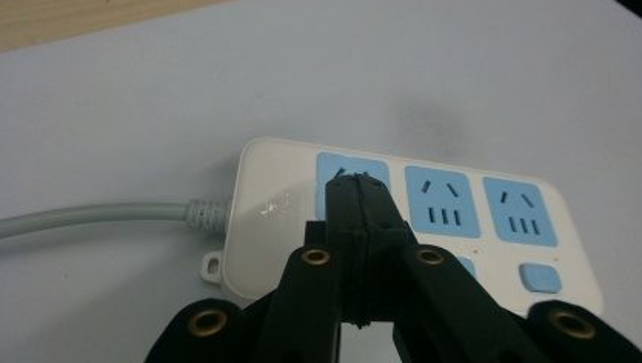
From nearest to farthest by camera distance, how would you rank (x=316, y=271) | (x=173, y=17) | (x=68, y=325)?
(x=316, y=271)
(x=68, y=325)
(x=173, y=17)

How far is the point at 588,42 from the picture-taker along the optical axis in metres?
0.330

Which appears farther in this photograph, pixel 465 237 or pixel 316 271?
pixel 465 237

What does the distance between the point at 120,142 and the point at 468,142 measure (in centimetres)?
20.6

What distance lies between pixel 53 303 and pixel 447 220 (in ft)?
0.536

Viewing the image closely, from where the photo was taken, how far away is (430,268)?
0.224 feet

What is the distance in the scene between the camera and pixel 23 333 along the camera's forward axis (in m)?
0.122

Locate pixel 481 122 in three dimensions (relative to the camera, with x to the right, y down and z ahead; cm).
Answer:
(11.3, -4.2, 23.5)

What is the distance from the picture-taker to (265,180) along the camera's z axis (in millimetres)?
139

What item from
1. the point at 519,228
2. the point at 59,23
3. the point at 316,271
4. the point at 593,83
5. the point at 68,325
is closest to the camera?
the point at 316,271

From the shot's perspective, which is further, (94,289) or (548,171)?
(548,171)

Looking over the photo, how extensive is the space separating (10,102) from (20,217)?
0.250ft

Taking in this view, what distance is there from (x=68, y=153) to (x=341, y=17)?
20.3 centimetres

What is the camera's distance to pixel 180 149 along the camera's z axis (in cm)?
17.2

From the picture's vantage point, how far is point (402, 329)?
0.241ft

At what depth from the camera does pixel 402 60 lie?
24.9 cm

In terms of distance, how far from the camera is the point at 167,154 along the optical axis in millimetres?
169

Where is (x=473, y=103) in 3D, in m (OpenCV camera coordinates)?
(0.111, -0.057, 0.243)

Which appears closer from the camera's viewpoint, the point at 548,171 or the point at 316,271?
the point at 316,271

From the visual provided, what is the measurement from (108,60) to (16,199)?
9.0 centimetres

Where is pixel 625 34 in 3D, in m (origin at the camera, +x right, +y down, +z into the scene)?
(0.327, -0.158, 0.355)

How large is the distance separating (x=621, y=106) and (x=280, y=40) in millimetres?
294

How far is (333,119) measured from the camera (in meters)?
0.205
